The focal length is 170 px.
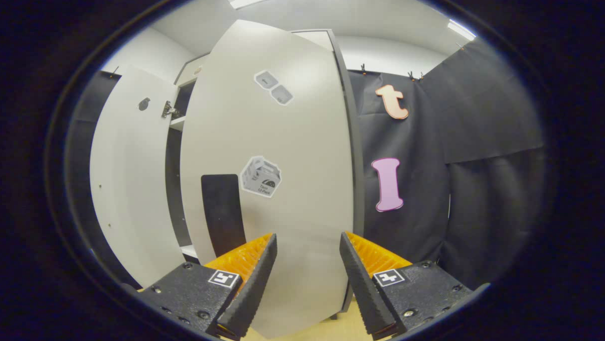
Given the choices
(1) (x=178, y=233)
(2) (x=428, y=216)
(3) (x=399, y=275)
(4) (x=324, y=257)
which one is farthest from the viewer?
(2) (x=428, y=216)

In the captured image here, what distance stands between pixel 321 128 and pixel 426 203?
85.2cm

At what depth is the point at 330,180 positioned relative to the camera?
266mm

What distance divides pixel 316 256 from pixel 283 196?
5.72 inches

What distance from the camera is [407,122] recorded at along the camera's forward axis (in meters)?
0.74

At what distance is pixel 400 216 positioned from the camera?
2.374ft

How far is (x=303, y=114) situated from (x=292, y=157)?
0.09m

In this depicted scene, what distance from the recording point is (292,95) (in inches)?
10.50

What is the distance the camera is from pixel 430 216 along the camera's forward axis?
0.68 m

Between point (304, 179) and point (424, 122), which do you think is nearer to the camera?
point (304, 179)

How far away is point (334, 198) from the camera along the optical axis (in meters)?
0.27

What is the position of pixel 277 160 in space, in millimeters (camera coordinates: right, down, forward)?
(-41, -19, 261)

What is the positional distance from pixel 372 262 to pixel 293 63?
0.39 m

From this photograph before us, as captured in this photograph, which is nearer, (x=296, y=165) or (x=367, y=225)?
(x=296, y=165)

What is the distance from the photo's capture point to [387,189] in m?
0.74

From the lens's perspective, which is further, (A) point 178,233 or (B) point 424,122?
(B) point 424,122

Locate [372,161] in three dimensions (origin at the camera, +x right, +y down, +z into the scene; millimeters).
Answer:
(360, -50, 764)

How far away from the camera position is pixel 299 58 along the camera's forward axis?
0.27m

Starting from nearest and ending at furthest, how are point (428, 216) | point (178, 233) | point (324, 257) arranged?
point (324, 257), point (178, 233), point (428, 216)

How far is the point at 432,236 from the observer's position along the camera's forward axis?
26.36 inches

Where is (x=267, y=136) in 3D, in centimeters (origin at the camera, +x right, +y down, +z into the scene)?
(-5.9, -6.5, 26.1)

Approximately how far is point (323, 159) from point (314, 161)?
17 millimetres

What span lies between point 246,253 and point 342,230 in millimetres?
201
